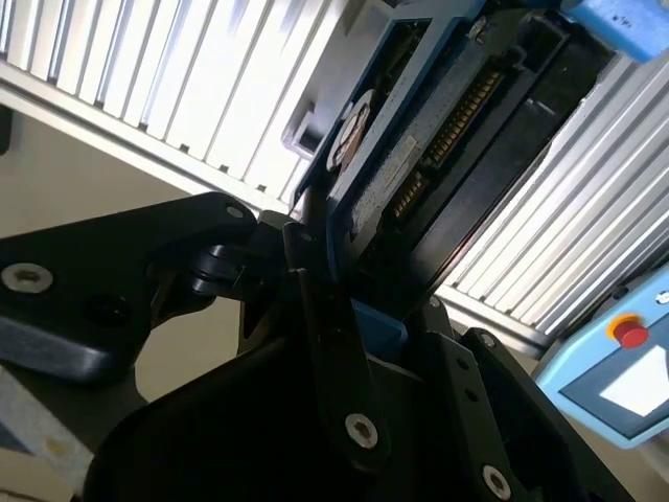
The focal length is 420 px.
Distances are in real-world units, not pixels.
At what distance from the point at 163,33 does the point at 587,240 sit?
0.454 m

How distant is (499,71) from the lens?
0.095 metres

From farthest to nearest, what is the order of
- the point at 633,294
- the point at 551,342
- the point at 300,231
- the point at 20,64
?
the point at 551,342
the point at 633,294
the point at 20,64
the point at 300,231

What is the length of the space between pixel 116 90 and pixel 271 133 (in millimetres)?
141

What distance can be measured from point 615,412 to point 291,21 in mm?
579

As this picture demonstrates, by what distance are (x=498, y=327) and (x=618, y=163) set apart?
215 mm

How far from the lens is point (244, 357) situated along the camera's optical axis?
0.264ft

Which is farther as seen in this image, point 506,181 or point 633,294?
point 633,294

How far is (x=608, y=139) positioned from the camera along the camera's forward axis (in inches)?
15.02

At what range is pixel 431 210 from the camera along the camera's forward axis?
10.7 cm

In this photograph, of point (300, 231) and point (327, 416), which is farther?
point (300, 231)

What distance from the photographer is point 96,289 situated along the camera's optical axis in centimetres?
7.1

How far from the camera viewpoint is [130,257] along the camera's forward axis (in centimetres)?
8.1

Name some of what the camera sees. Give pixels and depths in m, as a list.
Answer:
- red button (627, 333): 0.421 m

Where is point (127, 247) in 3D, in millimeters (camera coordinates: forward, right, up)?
(82, -41, 0)

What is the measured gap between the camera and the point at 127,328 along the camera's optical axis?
0.223 feet

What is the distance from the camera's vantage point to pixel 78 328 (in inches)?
2.51

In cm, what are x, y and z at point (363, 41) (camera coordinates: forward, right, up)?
(33.6, 2.5, 16.9)
